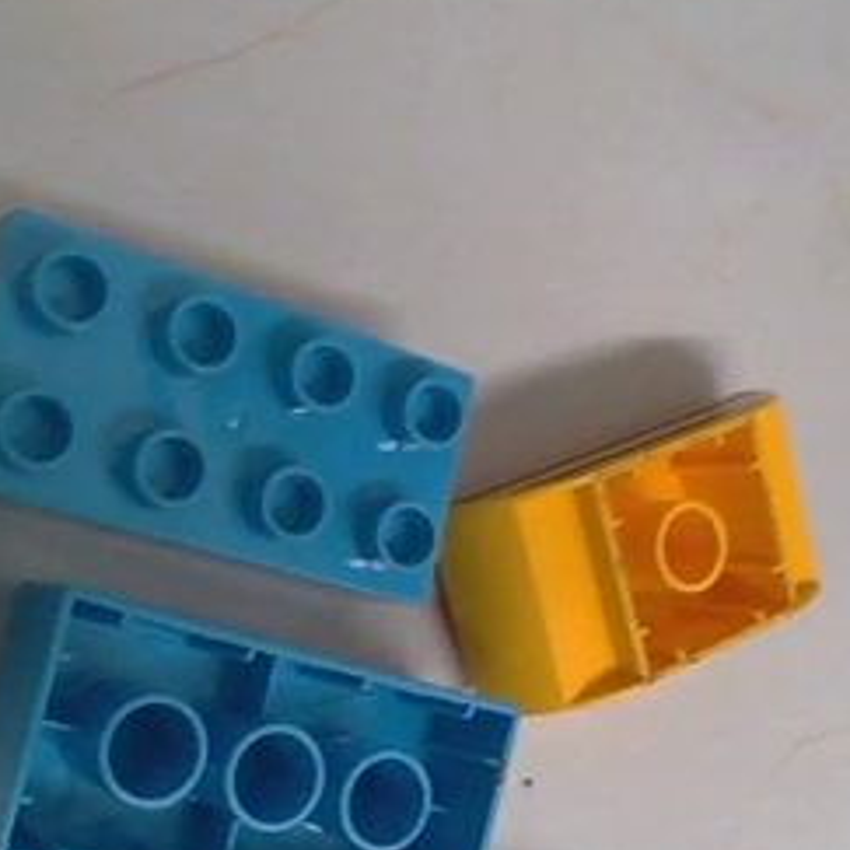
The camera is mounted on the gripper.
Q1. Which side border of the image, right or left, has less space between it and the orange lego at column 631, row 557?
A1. right

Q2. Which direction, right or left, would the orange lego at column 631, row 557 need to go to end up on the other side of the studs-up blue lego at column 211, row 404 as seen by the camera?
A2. left

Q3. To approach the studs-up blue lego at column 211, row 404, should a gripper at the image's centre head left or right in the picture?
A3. left

